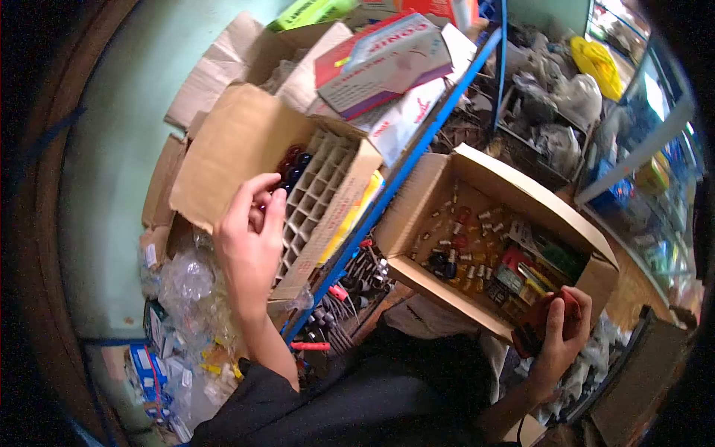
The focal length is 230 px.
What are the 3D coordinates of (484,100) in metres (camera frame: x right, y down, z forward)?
(0.624, -0.647, 0.909)

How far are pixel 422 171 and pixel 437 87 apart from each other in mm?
157

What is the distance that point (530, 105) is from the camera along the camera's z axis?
0.69 m

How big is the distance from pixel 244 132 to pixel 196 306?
1.244 feet

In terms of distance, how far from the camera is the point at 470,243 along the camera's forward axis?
15.11 inches

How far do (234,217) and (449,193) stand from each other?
0.36 m

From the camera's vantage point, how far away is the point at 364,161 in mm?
275

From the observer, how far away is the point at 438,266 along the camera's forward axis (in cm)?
39.1

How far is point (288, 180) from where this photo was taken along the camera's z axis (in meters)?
0.32

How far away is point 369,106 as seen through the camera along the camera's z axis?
0.935 ft

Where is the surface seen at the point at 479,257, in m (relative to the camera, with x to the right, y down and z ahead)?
(0.213, 0.053, 0.375)

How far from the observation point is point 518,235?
31.5cm

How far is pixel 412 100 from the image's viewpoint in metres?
0.28

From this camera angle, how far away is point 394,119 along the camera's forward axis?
11.36 inches

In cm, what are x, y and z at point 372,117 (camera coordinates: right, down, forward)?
(1.5, -15.7, 29.7)

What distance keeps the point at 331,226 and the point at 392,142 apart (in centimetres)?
15.4
